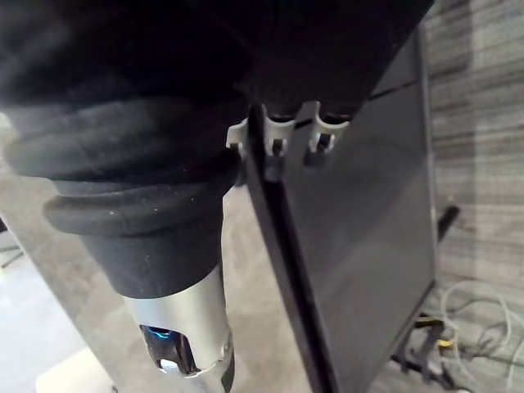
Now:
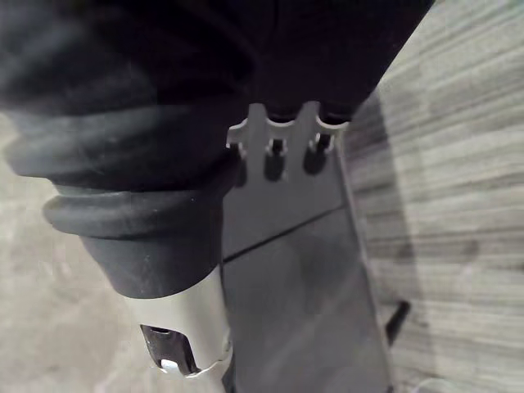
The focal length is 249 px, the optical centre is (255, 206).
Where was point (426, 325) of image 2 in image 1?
[472, 230]
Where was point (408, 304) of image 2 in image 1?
[456, 212]
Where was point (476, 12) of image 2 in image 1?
out of view
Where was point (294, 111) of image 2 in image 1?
on the gripper
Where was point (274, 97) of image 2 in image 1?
on the gripper
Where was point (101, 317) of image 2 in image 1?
hidden
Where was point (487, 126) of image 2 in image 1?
out of view
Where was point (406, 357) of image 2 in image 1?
[444, 261]
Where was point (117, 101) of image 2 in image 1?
on the gripper
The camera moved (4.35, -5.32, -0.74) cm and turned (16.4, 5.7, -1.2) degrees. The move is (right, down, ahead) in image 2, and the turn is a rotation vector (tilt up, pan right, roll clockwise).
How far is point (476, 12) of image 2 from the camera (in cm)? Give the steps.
Same point in image 1: out of view, so can't triangulate
Depth ≈ 46.9 cm
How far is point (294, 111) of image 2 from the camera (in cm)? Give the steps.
Same point in image 1: it moves with the camera, so can't triangulate
Depth ≈ 14.6 cm
